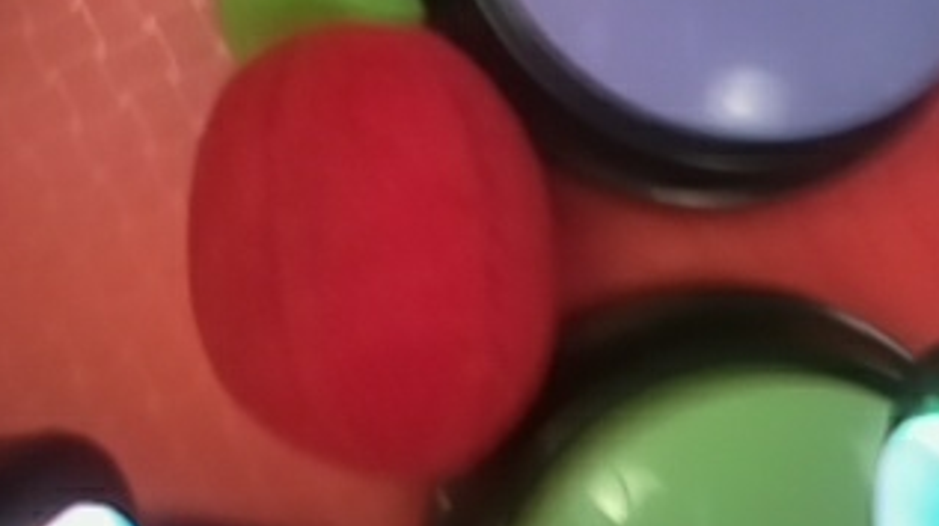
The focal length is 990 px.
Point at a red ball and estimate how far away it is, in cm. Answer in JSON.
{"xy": [369, 254], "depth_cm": 10.3}
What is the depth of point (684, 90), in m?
0.12
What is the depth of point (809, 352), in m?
0.13
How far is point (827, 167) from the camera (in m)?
0.13
